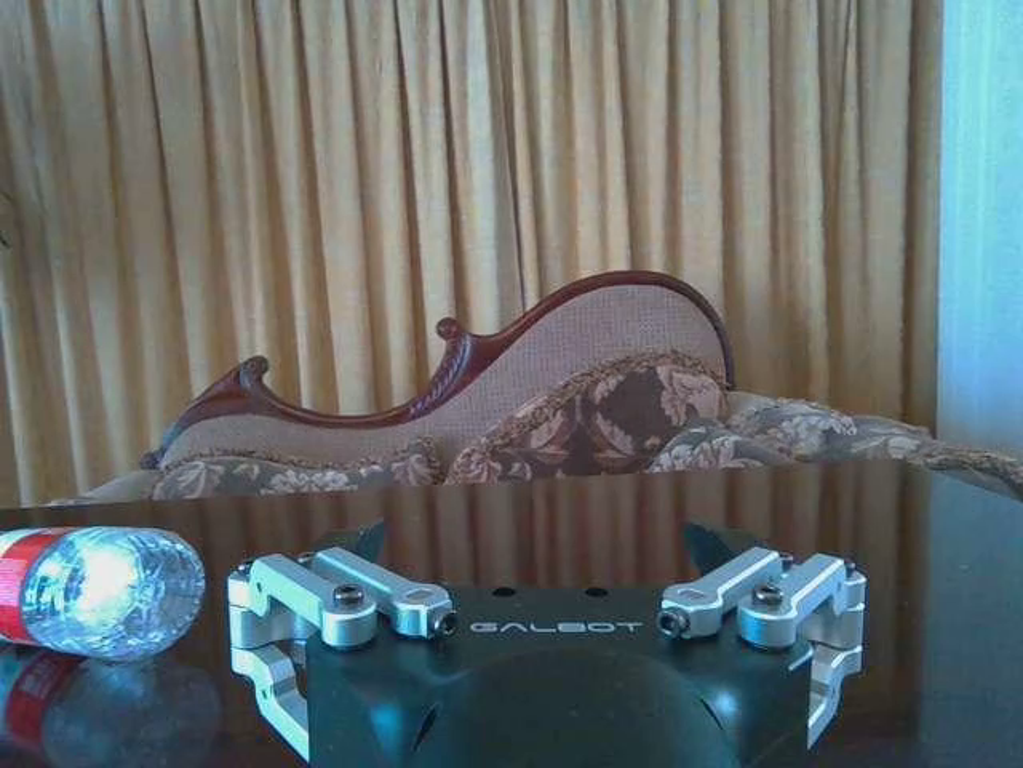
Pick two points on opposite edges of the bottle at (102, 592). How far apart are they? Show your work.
Physical span ≈ 7.2 cm
Edge pixels: (102, 527), (102, 658)
Apparent span = 658 − 527 = 131 px
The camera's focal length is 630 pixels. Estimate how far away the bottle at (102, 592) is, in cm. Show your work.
Depth = focal length × physical span ÷ apparent span = 630 × 7.2 ÷ 131 = 34.6 cm
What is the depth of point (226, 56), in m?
2.149
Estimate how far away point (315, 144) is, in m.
2.194
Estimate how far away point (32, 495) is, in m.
2.218
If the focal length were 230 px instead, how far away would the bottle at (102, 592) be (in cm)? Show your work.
Depth = focal length × physical span ÷ apparent span = 230 × 7.2 ÷ 131 = 12.6 cm
